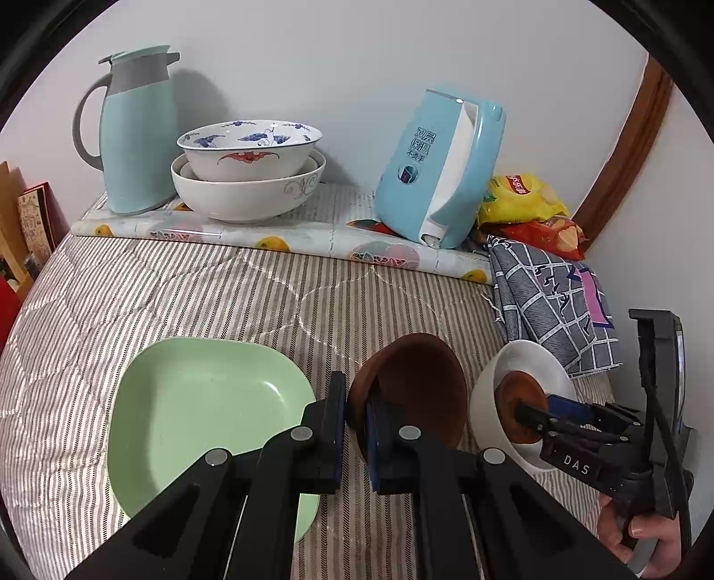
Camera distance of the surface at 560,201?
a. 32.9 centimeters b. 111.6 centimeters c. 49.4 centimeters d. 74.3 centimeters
a. 32.9 centimeters
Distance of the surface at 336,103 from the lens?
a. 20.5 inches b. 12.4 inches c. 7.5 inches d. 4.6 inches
b. 12.4 inches
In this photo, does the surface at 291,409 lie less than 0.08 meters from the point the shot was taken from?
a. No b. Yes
a. No
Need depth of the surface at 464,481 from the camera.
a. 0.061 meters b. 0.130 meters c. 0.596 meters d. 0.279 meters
a. 0.061 meters
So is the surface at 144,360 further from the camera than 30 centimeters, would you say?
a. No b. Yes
a. No
